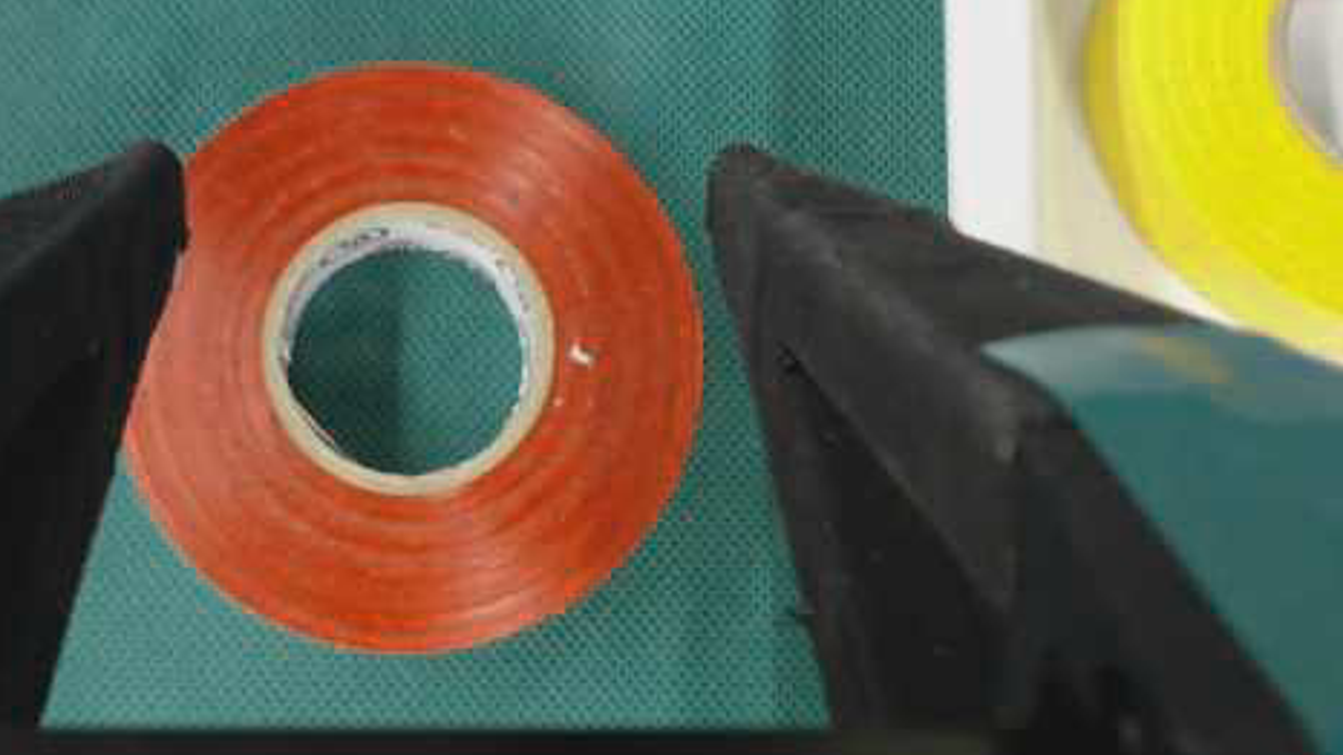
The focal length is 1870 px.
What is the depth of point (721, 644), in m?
0.243
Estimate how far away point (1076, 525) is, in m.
0.081
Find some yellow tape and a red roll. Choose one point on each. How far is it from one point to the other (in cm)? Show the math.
Yellow tape: pixel (1321, 252), depth ≈ 23.8 cm
Red roll: pixel (425, 157), depth ≈ 24.1 cm
Gap across the image ≈ 11.5 cm
Depth gap = 24.1 - 23.8 = 0.3 cm
Distance = √(gap across the image² + depth gap²) = √(11.5² + 0.3²) = 11.5 cm
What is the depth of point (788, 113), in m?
0.263
